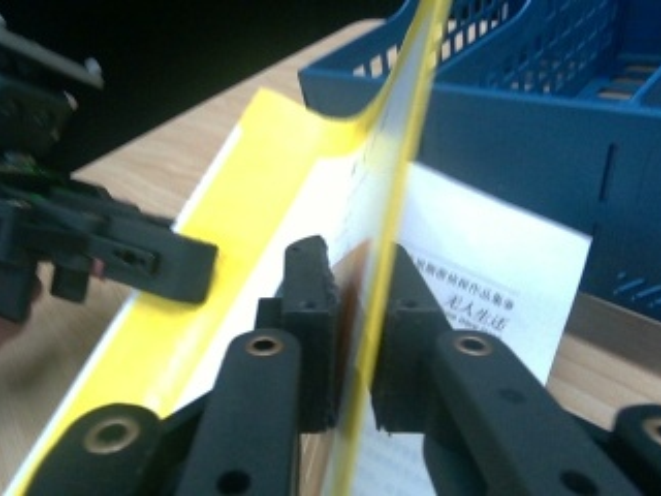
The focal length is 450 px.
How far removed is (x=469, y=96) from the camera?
190 millimetres

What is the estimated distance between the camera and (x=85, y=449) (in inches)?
2.02

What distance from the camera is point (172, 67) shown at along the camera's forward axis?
74.4 centimetres

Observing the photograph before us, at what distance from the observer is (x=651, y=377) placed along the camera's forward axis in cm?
17.7

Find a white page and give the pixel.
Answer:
(496, 280)

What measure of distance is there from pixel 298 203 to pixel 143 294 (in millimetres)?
71

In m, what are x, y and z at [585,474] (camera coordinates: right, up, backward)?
(0.026, -0.023, -0.047)

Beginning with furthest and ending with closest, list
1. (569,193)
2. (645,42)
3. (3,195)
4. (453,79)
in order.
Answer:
(645,42), (453,79), (569,193), (3,195)

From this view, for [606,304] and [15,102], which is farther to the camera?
[606,304]

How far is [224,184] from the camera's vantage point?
0.585 feet

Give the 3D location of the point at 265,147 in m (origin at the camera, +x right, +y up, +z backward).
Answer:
(-0.027, 0.041, -0.182)

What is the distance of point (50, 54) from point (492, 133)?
187 millimetres

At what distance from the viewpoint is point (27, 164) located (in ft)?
0.626

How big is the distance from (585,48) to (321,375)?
0.347 metres

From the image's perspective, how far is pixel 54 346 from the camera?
9.99 inches

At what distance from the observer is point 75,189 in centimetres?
20.9

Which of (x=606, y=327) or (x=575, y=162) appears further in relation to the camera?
(x=606, y=327)

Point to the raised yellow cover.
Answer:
(383, 207)
